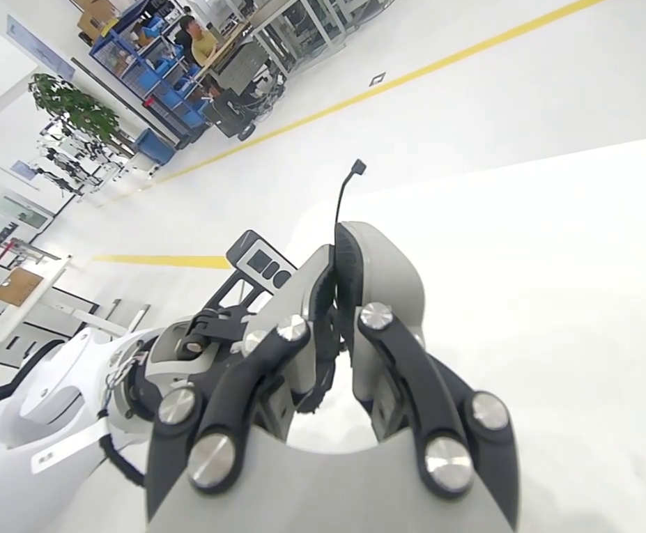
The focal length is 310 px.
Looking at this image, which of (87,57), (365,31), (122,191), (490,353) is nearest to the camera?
(490,353)

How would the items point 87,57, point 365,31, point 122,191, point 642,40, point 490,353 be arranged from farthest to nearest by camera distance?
point 122,191 → point 87,57 → point 365,31 → point 642,40 → point 490,353

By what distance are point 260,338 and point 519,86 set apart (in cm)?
182.6

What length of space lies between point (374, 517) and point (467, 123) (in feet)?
5.686

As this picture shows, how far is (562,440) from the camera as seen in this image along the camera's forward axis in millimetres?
234

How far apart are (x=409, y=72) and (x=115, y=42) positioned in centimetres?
404.0

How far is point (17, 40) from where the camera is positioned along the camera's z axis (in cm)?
386.2

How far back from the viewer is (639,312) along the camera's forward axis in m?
0.241

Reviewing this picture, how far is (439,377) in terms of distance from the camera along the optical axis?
0.075m

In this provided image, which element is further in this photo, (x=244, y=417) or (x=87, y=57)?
(x=87, y=57)

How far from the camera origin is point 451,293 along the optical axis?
13.59 inches

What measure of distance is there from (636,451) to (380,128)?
6.429 feet

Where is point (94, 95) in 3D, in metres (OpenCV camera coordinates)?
(-3.316, -2.502, 4.432)

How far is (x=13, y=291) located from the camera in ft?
6.988

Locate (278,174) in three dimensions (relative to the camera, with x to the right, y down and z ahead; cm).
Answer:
(-35.0, -74.3, 243.4)

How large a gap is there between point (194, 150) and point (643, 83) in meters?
4.641

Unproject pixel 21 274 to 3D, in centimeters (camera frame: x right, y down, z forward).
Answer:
(-202.6, 3.7, 217.9)

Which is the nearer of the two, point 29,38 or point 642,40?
point 642,40

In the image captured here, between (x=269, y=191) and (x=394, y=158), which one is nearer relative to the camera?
(x=394, y=158)

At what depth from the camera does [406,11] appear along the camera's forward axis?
260.7 centimetres

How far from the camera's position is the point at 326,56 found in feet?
10.711

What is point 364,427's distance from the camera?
0.327 m

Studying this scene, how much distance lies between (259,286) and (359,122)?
2.109 meters
